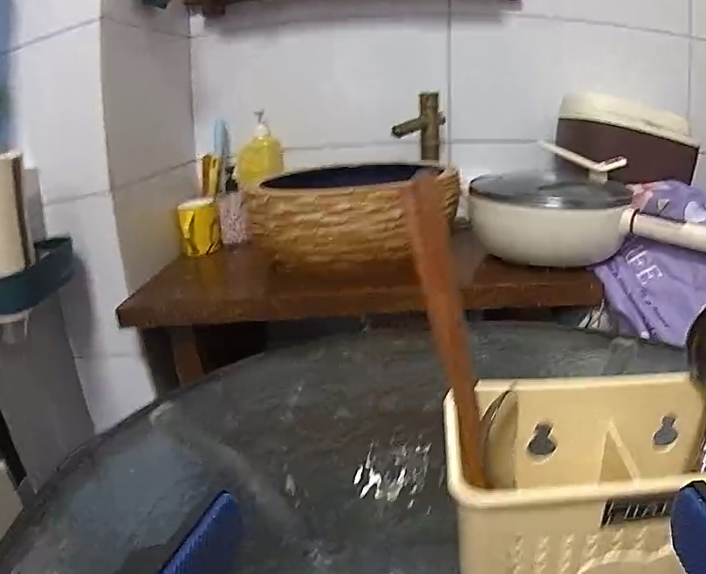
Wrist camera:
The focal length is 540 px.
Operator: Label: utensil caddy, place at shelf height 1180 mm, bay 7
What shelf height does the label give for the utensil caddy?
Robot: The label gives a shelf height of 1180 mm.
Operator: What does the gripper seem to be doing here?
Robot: It seems to be putting utensils into a holder or taking them out.
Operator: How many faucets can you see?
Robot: Just one.
Operator: The wooden-handled utensil at pixel x=443, y=325 and the beige two-compartment utensil holder at pixel x=622, y=535: which is further from the camera?
Robot: The wooden-handled utensil sits farther back.
Operator: From the camera, how far is pixel x=555, y=79?
Robot: Its depth is about 1103 mm.
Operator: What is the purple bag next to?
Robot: The cream-coloured pan with a lid.
Operator: Work out how far pixel x=369, y=569 is from the camera's viewpoint.
Robot: Roughly 311 mm.
